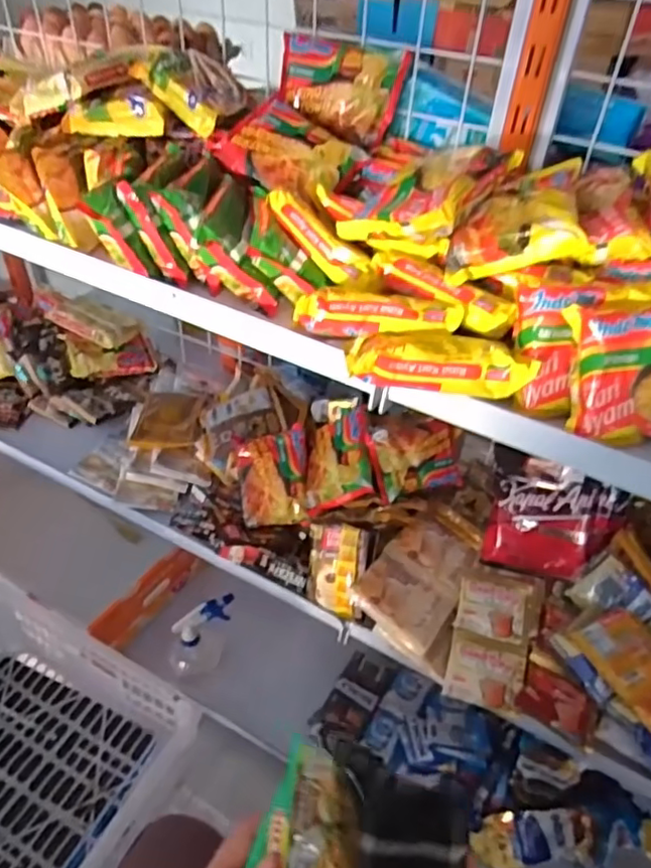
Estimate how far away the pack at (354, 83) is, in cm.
66.0
